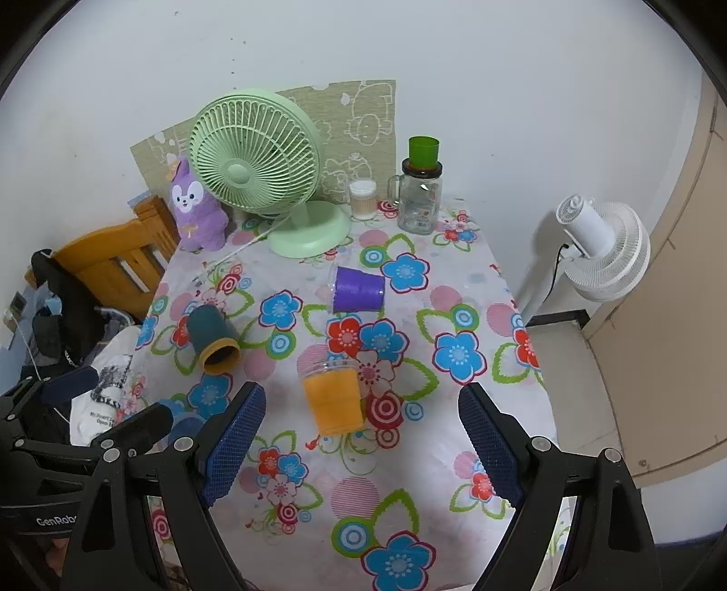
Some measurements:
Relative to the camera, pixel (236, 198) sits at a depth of 14.6 in.
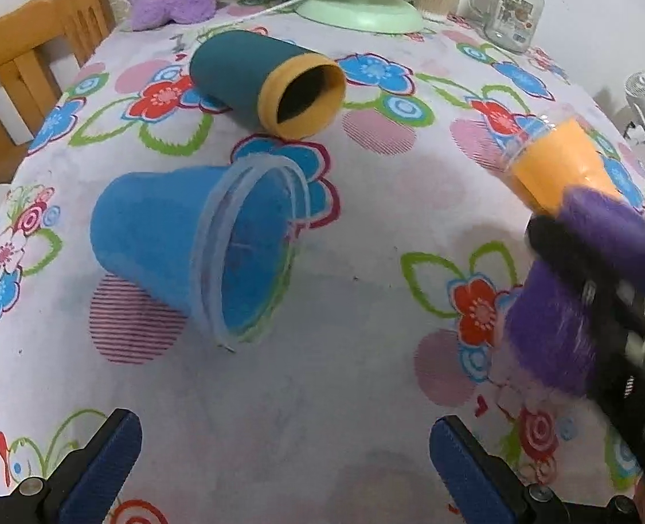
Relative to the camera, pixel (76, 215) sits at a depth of 7.4 in.
